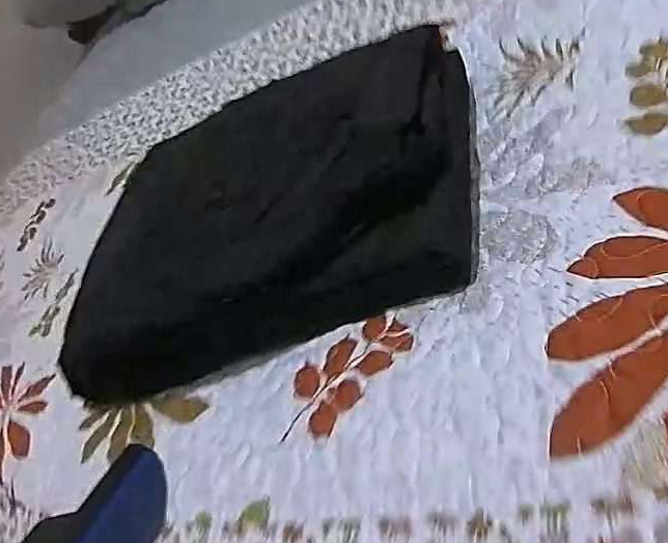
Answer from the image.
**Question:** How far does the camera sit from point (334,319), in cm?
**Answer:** around 36.7 cm

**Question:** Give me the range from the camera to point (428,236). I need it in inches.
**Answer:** around 13.2 in

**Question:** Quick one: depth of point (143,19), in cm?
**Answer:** around 123.5 cm

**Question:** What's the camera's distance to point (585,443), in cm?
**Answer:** around 24.1 cm

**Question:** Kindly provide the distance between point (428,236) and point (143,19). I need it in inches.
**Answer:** around 44.7 in

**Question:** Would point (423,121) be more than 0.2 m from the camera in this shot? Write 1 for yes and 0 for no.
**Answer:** 1

